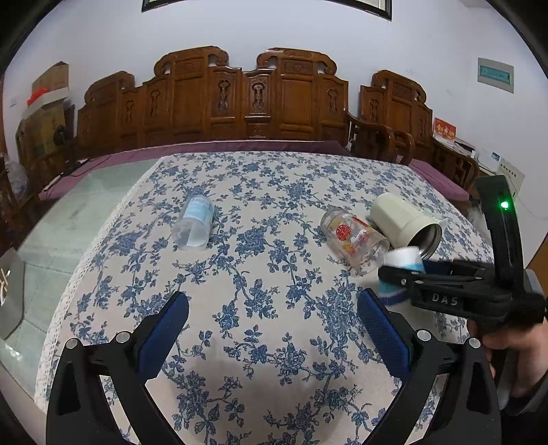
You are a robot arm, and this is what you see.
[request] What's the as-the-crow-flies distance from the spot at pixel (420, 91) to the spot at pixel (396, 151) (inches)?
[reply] 35.8 in
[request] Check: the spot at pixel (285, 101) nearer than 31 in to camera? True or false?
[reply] False
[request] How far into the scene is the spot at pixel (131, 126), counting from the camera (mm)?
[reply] 1103 mm
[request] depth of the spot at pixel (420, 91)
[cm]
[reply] 106.8 cm
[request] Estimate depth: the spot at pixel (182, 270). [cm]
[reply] 27.8 cm
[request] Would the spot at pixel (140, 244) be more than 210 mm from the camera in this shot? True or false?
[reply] True
